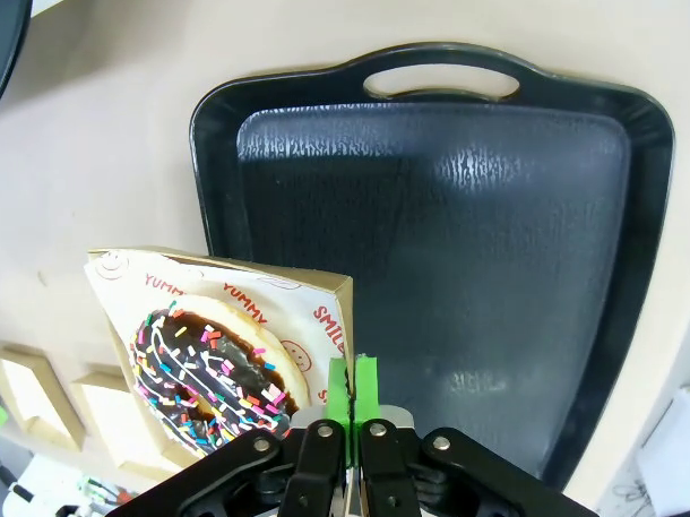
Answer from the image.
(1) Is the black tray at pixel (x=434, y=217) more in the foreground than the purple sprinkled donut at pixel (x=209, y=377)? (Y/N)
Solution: N.
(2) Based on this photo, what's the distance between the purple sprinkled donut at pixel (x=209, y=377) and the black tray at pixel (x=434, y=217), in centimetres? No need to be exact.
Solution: 16 cm.
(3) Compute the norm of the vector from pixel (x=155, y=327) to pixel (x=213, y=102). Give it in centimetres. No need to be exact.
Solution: 13 cm.
